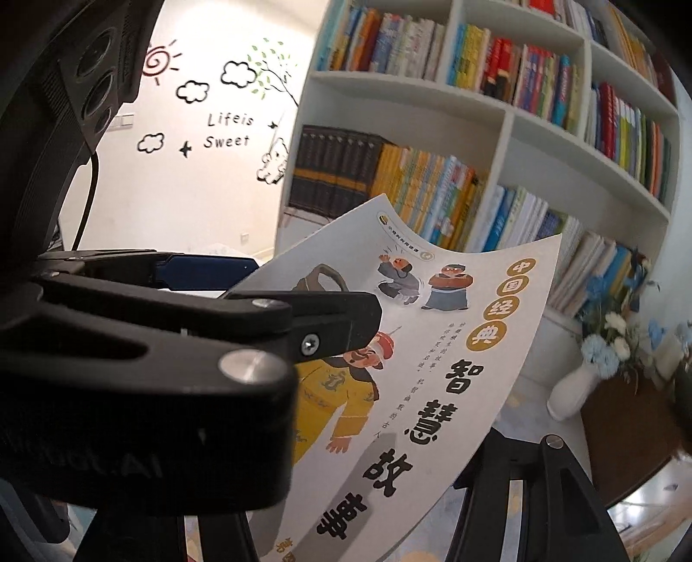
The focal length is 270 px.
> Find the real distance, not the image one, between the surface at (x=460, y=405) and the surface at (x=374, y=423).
Around 3.4 centimeters
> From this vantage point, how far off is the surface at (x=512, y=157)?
Around 52.6 centimeters
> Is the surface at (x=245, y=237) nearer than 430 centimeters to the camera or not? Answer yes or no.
Yes
